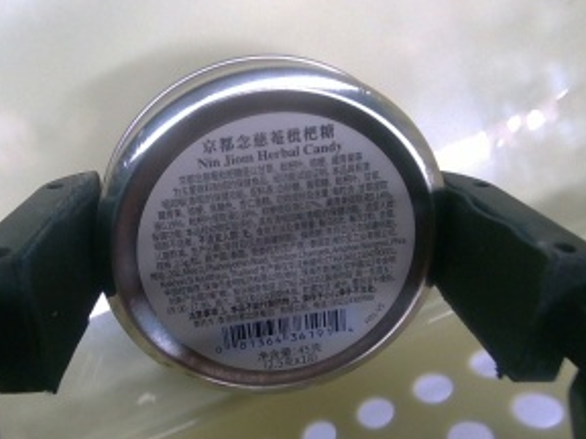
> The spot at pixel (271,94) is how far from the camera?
0.08 m or so.
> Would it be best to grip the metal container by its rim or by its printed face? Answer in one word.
Rim
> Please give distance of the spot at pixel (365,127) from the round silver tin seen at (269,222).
That's roughly 0.03 m.
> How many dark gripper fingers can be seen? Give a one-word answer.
Two
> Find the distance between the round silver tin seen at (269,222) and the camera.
It's 0.09 m away.
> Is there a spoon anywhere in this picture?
No, there isn't.
